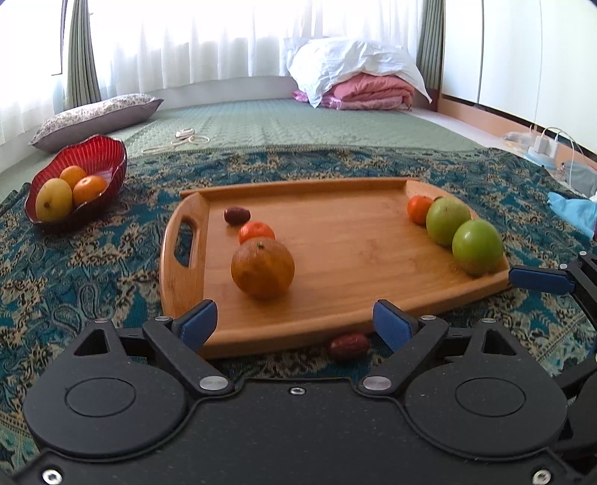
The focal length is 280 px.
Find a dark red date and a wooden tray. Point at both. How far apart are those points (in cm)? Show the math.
Dark red date: pixel (236, 215), depth: about 32.5 cm
Wooden tray: pixel (336, 243), depth: about 30.8 cm
Offset in the image plane: about 12.0 cm
Depth offset = 32.5 - 30.8 = 1.7 cm
Distance = sqrt(offset in the image plane^2 + depth offset^2) = sqrt(12.0^2 + 1.7^2) = 12.1 cm
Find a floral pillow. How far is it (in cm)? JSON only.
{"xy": [97, 116], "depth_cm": 93.3}
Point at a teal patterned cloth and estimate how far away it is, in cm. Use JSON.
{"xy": [93, 269], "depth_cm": 26.2}
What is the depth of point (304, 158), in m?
0.566
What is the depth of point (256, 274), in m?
0.211
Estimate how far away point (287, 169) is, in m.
0.511
